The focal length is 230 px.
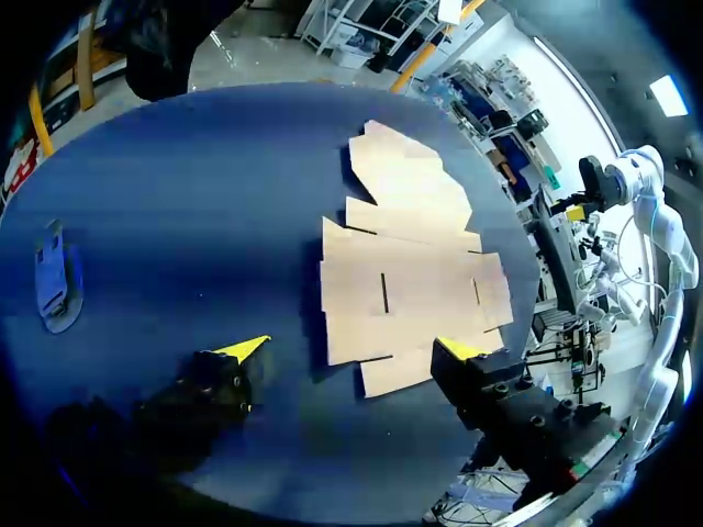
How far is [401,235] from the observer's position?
0.945ft

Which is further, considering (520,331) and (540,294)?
(540,294)

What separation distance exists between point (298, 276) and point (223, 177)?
0.130 m

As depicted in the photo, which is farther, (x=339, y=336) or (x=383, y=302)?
(x=383, y=302)

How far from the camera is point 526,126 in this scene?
2.692m

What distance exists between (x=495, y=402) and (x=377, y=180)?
29.4cm

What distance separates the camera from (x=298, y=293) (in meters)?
0.202

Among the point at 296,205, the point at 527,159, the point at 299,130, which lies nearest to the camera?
the point at 296,205

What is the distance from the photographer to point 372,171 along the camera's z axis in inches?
12.02

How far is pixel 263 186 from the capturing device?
0.221 metres

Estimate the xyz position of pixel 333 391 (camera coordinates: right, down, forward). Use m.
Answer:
(-0.018, 0.120, 0.183)

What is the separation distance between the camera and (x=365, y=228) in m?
0.261

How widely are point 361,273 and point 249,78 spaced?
2010mm

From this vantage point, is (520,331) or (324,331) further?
(520,331)

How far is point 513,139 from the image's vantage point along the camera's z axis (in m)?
2.984

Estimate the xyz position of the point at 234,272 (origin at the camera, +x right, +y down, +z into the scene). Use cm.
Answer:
(-10.2, 1.3, 18.0)

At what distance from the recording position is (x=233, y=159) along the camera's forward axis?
21.3 cm

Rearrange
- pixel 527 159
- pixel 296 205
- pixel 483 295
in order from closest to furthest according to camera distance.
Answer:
1. pixel 296 205
2. pixel 483 295
3. pixel 527 159

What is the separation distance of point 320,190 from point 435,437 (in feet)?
1.092

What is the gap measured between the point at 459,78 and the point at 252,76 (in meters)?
3.704

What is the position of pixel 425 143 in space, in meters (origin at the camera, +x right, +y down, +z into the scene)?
(0.154, -0.245, 0.437)

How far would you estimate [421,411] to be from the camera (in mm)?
215

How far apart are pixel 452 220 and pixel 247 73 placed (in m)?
2.064
